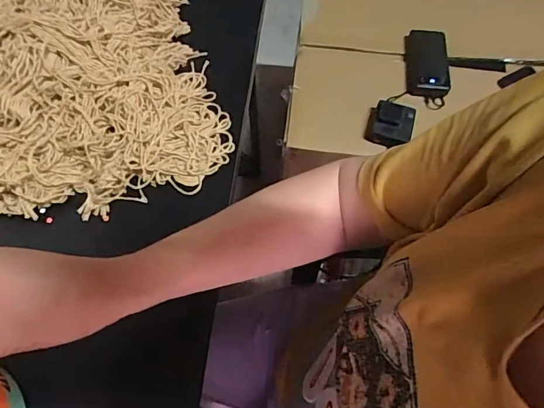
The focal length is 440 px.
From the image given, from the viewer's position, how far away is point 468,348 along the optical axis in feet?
0.712

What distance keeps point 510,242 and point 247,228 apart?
0.172 metres

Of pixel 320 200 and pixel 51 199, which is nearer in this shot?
pixel 320 200

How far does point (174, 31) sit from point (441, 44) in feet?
2.138

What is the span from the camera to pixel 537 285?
0.204 meters

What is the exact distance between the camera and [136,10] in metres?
0.490

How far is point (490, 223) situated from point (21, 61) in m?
0.428

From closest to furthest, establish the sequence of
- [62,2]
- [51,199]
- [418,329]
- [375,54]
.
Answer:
[418,329] < [51,199] < [62,2] < [375,54]

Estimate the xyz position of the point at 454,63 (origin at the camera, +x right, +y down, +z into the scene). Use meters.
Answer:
(0.388, -0.299, 0.928)

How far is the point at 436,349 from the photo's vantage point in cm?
23.2

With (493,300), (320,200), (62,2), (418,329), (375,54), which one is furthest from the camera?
(375,54)

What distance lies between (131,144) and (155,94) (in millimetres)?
59

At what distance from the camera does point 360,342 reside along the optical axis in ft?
0.962

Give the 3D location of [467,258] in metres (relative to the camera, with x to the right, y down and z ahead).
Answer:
(0.105, 0.029, 0.235)

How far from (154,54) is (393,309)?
14.63 inches

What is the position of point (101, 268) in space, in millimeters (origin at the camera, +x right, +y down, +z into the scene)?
(-105, 39, 269)

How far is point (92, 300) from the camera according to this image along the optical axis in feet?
0.823

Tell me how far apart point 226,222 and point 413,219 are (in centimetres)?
13.8

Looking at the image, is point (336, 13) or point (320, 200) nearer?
point (320, 200)

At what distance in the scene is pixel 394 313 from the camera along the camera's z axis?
26.7 centimetres

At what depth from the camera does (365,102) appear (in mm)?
877

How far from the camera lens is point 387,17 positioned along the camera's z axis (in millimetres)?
1044
